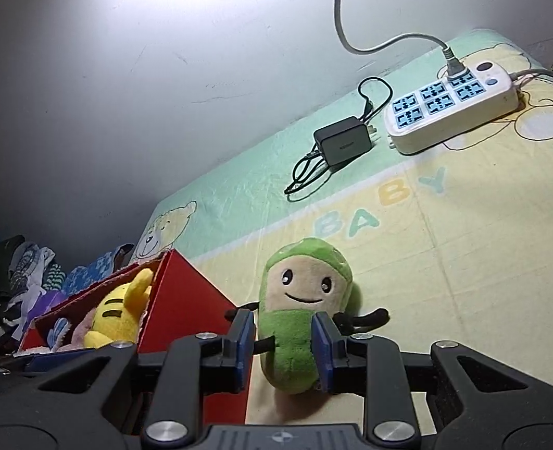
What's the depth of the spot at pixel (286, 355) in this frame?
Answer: 0.282 m
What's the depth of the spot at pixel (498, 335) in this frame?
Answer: 0.237 m
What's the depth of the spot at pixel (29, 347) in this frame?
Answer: 0.423 m
